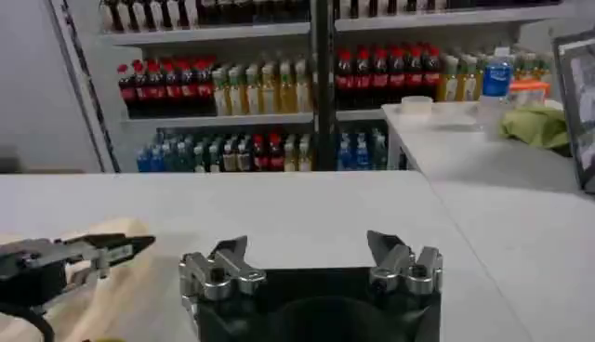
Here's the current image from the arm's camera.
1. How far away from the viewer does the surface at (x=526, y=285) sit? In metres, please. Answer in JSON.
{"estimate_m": 0.338}
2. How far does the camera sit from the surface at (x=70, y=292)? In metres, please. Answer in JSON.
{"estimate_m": 0.240}
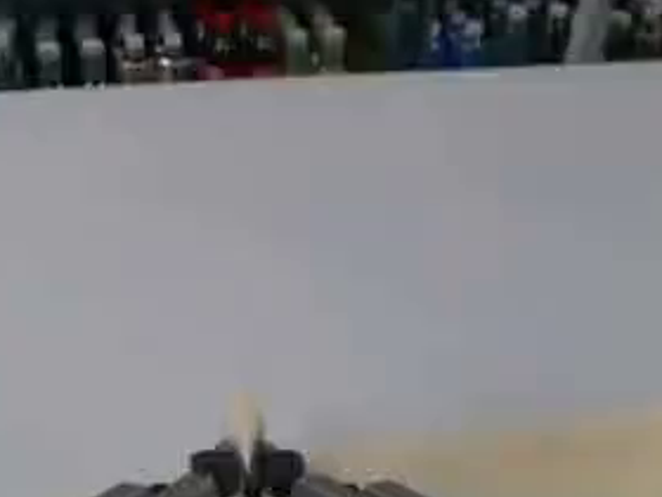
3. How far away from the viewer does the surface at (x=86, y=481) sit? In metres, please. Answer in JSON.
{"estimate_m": 0.275}
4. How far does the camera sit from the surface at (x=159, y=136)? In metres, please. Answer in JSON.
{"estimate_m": 0.526}
